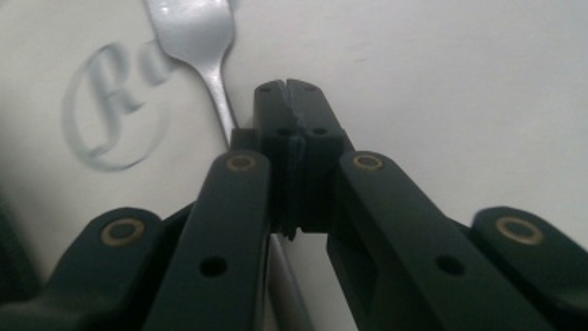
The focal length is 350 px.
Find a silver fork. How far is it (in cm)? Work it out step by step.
Pixel: (196, 5)
Endpoints: (163, 50), (233, 30)
Span in the image = sqrt((233 - 163)**2 + (50 - 30)**2) = 73 px
True span ~ 2.2 cm
Depth = focal length * true span / span in the image = 350 * 2.2 / 73 = 10.5 cm
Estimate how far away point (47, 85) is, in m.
0.103
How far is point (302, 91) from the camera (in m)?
0.112
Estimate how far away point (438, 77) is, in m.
0.115
